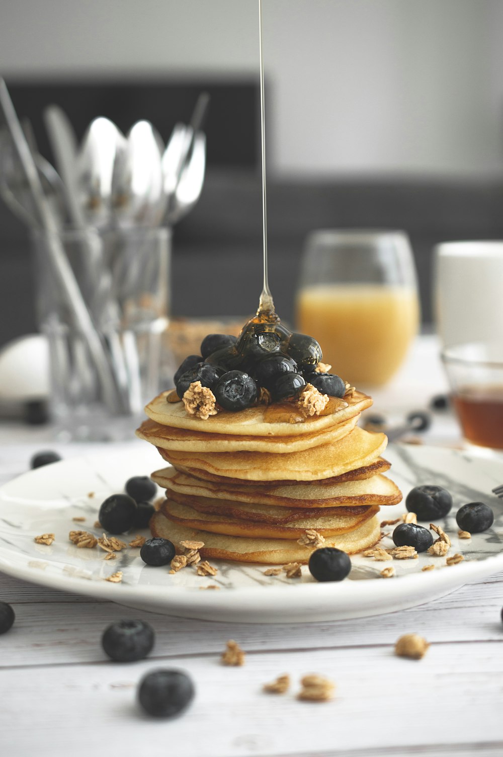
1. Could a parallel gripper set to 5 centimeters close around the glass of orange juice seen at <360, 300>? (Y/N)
N
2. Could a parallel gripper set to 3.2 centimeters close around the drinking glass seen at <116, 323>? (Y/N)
N
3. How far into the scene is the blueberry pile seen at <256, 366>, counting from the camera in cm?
50.8 centimeters
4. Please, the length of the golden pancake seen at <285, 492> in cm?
9.6 centimeters
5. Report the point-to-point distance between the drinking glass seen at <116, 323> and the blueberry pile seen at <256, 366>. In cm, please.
28.9 centimeters
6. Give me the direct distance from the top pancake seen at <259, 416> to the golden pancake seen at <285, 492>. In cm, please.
3.1 centimeters
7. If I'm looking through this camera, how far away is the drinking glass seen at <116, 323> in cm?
78.3 centimeters
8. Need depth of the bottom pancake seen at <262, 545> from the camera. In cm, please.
48.8 centimeters
